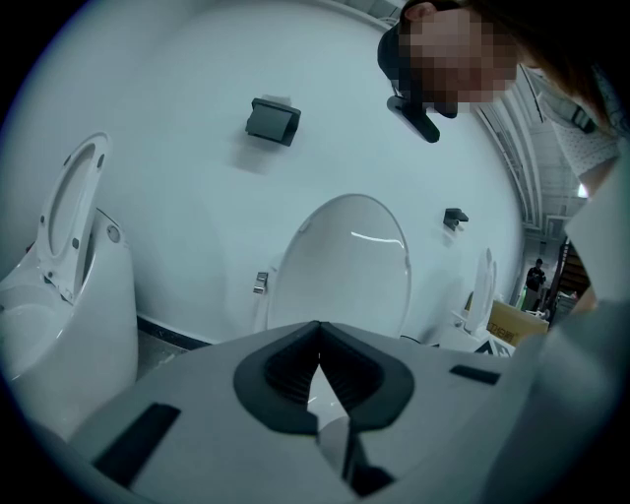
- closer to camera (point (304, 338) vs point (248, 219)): point (304, 338)
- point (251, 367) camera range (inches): 1.9
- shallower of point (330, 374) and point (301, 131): point (330, 374)
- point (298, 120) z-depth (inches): 17.0
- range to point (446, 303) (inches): 37.5
